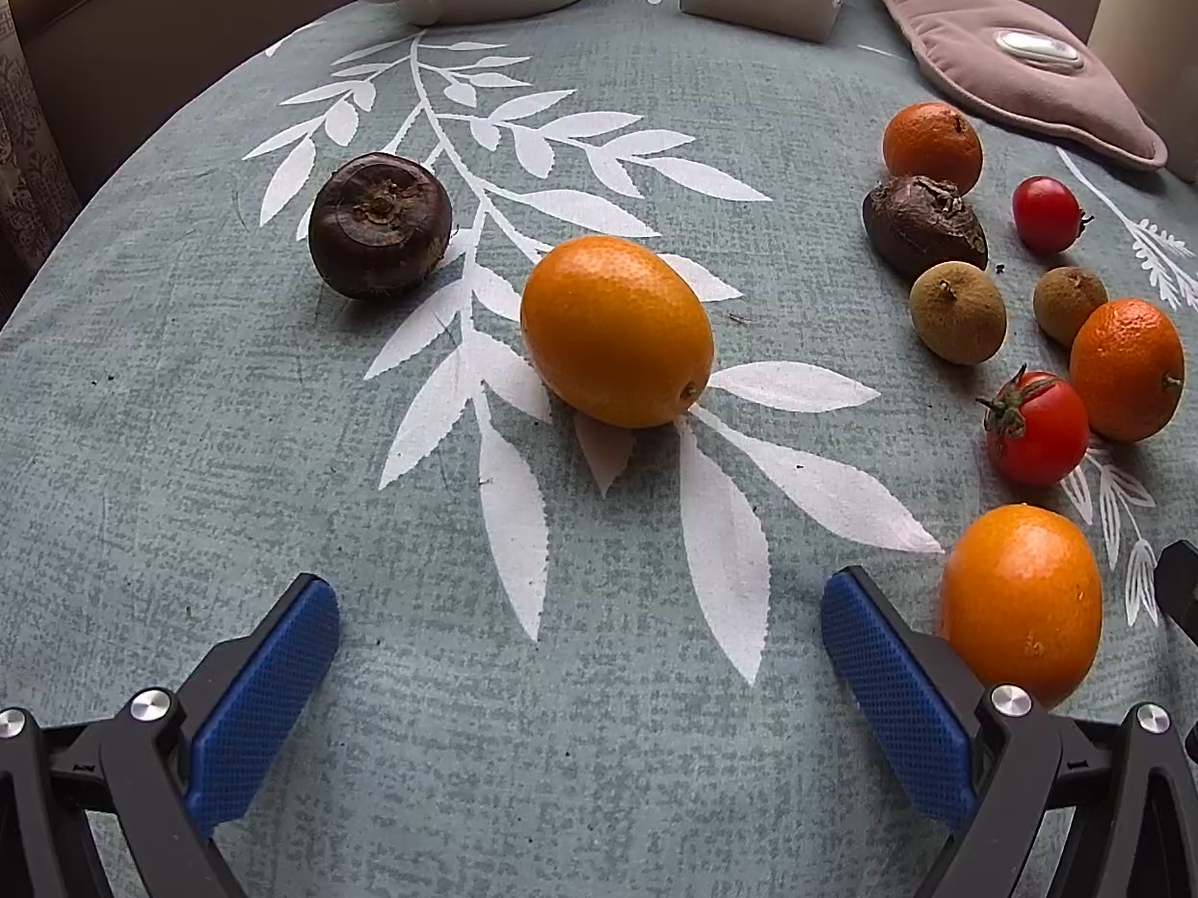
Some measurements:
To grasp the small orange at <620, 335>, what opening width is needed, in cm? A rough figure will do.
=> About 4 centimetres.
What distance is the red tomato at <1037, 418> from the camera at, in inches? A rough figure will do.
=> About 4 inches.
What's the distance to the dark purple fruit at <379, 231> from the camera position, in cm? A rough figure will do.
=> About 15 centimetres.
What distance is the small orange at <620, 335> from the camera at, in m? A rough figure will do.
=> About 0.11 metres.
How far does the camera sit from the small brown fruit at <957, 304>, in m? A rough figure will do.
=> About 0.13 metres.
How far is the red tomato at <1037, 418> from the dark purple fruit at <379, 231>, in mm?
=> About 171 millimetres.
